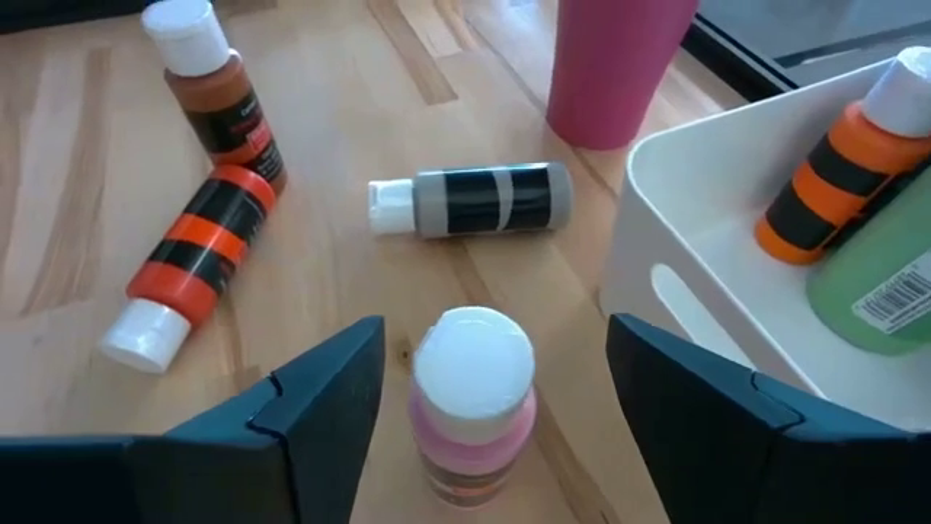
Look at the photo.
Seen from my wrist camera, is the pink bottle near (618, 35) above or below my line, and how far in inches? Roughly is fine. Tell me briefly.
Estimate: 3 inches up.
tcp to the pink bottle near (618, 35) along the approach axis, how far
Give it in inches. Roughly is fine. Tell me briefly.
6 inches.
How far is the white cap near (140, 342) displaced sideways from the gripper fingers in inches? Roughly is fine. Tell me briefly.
5 inches to the left, roughly.
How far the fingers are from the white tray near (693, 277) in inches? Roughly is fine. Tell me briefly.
3 inches away.
